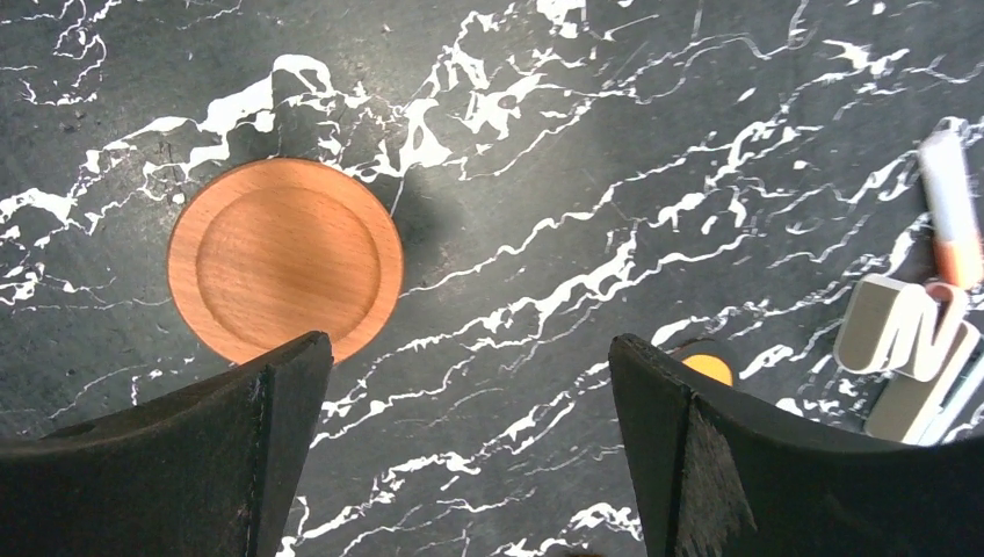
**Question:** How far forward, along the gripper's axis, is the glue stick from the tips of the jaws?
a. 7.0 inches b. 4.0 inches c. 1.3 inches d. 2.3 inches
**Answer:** a.

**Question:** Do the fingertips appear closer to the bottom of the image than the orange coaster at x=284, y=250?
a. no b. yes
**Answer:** b.

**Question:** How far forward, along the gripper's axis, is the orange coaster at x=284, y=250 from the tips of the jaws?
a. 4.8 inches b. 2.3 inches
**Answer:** b.

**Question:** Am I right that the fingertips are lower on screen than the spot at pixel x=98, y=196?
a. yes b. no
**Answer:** a.

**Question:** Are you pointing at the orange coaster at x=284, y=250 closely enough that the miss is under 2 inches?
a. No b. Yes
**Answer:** a.

